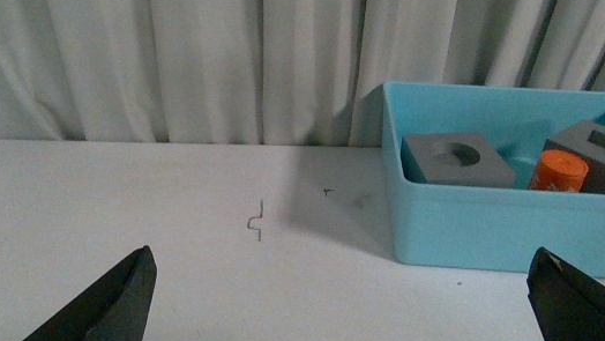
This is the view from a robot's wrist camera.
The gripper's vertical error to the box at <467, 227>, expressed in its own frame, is 20.2 centimetres down.
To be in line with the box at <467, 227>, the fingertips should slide 15.6 centimetres to the right.
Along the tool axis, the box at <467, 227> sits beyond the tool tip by 26.0 centimetres.
